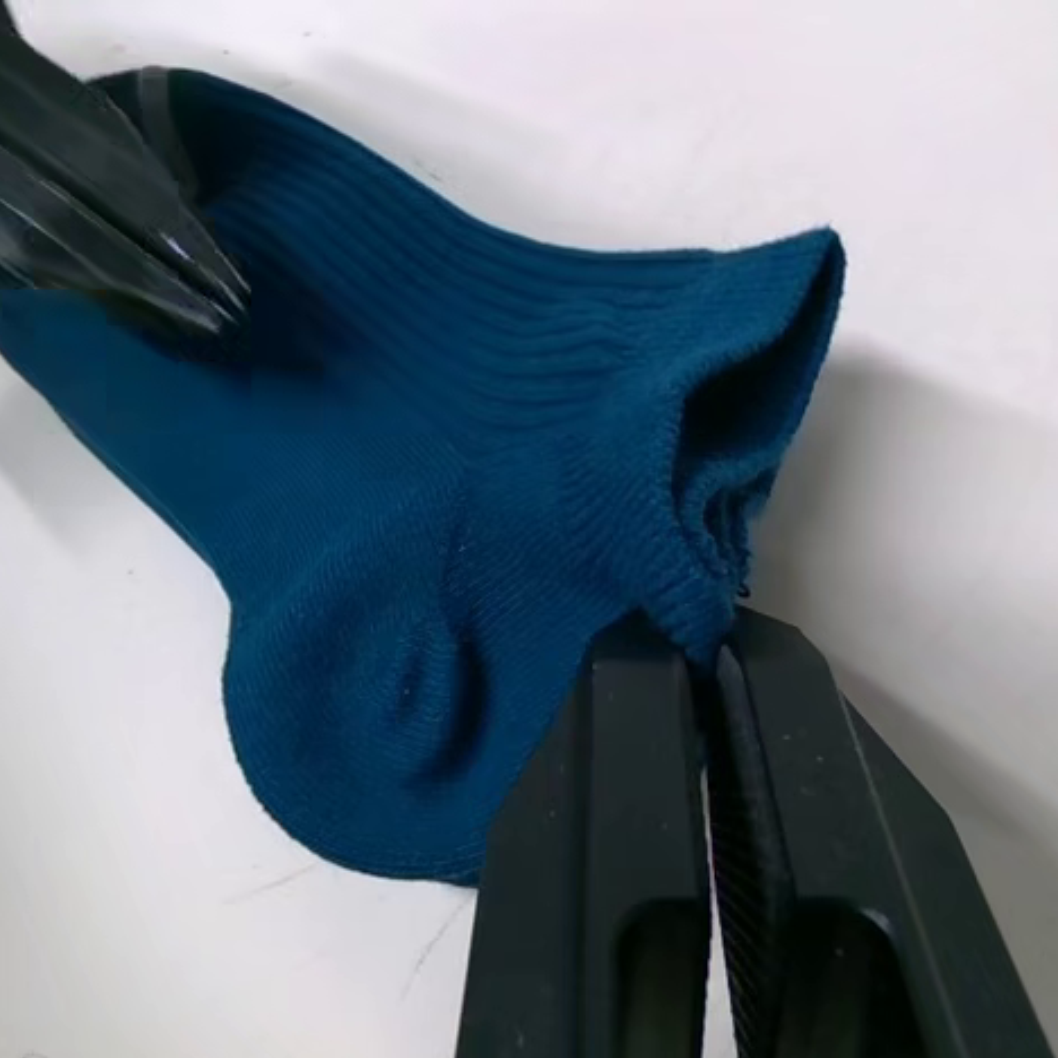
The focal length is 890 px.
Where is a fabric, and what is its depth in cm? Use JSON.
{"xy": [473, 441], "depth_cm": 13.9}
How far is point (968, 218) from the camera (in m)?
0.14
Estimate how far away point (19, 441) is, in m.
0.19
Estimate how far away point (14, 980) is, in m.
0.14
